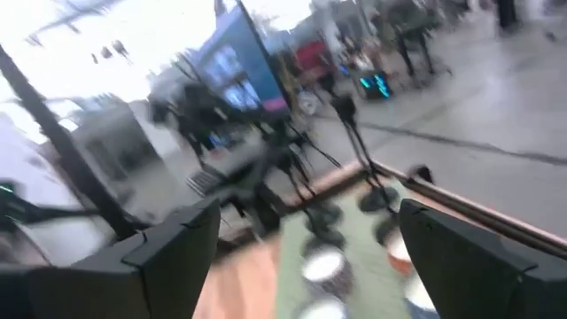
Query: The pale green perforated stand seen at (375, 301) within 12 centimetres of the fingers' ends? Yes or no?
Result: No.
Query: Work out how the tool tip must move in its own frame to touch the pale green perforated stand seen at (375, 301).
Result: Right 8.9 centimetres, down 19.8 centimetres, forward 14.2 centimetres.
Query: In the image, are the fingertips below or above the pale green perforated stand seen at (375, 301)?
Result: Above.
